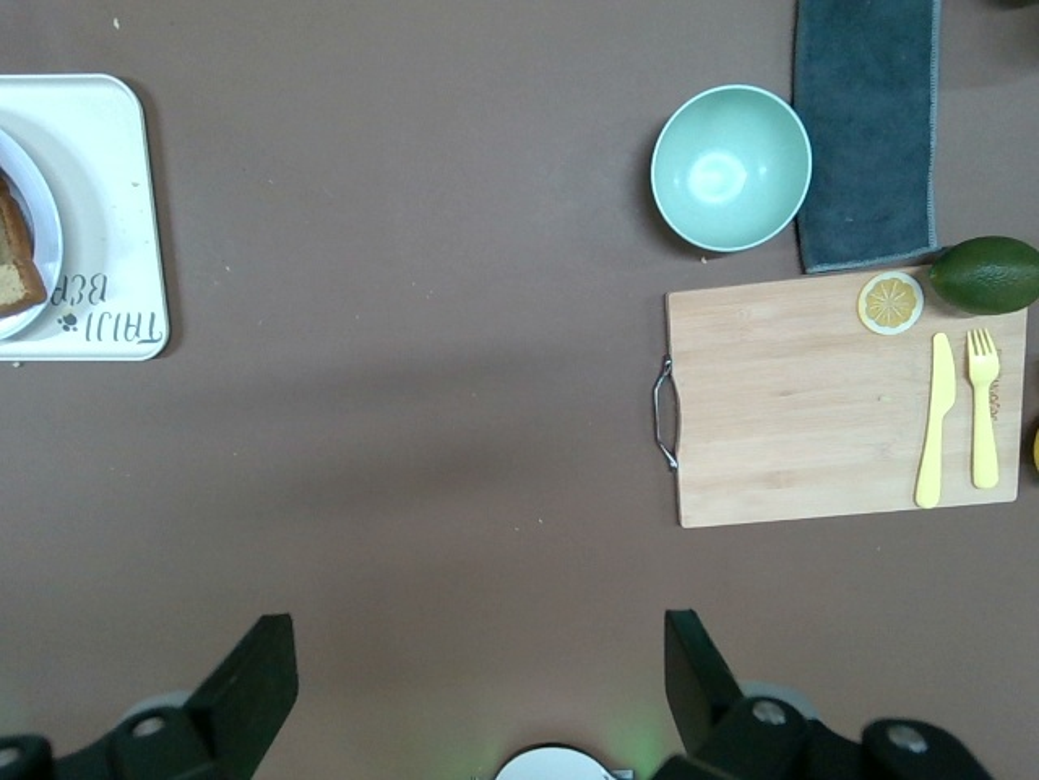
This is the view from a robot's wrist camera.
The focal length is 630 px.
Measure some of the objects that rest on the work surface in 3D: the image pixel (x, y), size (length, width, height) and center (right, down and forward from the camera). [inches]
mint green bowl: [731, 168], [5.2, 5.1, 1.6], [7.2, -7.6, 21.7] in

